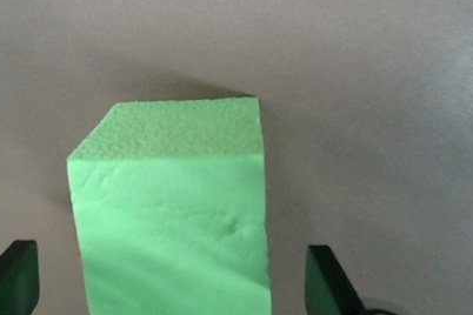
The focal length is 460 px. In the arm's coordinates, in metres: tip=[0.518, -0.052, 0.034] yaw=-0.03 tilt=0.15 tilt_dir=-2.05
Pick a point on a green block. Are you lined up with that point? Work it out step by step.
Green block: at (172, 214)
Going straight down, the gripper lands at: (172, 267)
Error right in the picture ≈ 0.002 m
Error up in the picture ≈ 0.029 m
Picture right, in the arm's axes = (cos(yaw), sin(yaw)) = (cos(-0.03), sin(-0.03)) = (1.000, -0.030)
Picture up, in the arm's axes = (-sin(yaw), cos(yaw)) = (0.030, 1.000)
Move = error right × picture right + error up × picture up = 0.002 × (1.000, -0.030) + 0.029 × (0.030, 1.000) = (0.003, 0.029) m
Goal = tip + move = (0.518, -0.052) + (0.003, 0.029) = (0.521, -0.023) m
Length of the move = √(0.003² + 0.029²) = 0.029 m
Lined up (within 0.02 m)? 0.029 ≥ 0.02, so no
